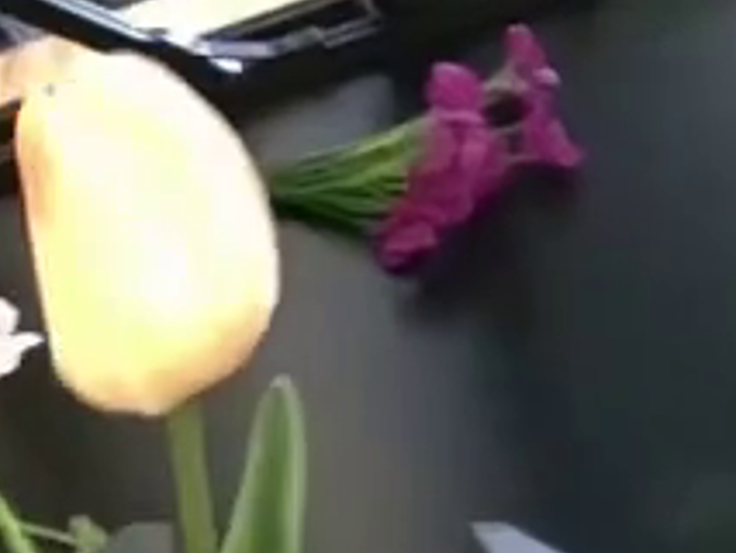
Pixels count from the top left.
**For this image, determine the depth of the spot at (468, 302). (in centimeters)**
56.7 centimeters

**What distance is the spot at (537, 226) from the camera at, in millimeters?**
596 millimeters

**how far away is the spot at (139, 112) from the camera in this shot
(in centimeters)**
15.9 centimeters

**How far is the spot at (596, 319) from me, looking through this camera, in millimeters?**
541 millimeters

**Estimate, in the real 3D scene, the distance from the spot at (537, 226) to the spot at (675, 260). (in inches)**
2.9 inches

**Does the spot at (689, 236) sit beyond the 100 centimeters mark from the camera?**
no

